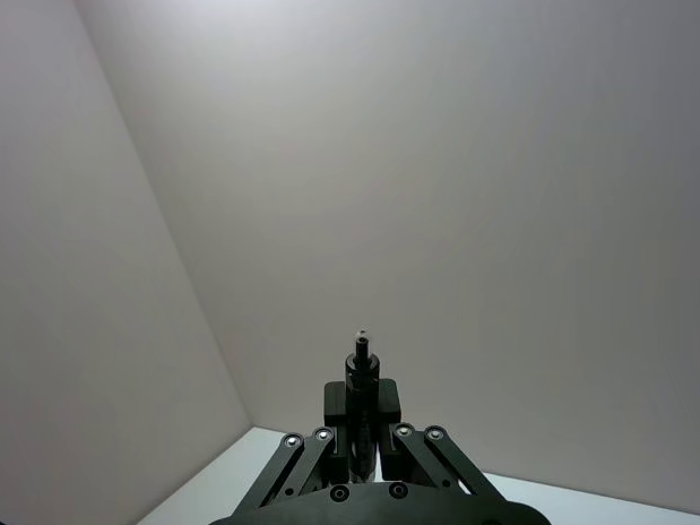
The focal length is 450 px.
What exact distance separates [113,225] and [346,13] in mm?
480

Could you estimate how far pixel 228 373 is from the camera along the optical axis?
0.919 meters

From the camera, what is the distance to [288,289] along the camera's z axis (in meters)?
0.743

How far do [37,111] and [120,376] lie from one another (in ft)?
1.333

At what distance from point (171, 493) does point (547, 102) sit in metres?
0.832

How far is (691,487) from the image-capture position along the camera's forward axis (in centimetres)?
53.7

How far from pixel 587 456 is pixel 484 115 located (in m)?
0.470

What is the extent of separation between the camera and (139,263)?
0.738 m

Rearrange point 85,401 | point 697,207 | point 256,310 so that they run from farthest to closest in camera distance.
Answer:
point 256,310 > point 85,401 > point 697,207

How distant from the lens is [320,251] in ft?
2.200

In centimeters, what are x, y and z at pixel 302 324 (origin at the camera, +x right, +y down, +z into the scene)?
(-8.2, 10.6, 76.7)

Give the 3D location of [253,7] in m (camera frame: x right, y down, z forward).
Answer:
(-0.118, -0.313, 0.540)

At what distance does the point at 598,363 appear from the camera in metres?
0.524

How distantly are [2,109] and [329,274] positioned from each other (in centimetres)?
48.8

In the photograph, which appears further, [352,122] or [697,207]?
[352,122]

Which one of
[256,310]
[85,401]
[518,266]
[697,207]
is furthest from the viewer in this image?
[256,310]

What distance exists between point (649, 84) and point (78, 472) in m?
0.845

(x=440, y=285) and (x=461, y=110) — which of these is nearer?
(x=461, y=110)

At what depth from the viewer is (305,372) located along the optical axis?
822 mm

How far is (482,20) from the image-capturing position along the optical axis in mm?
431

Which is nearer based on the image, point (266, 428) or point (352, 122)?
point (352, 122)

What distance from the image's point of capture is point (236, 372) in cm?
93.9

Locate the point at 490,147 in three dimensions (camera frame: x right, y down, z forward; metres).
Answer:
(0.153, -0.126, 0.483)
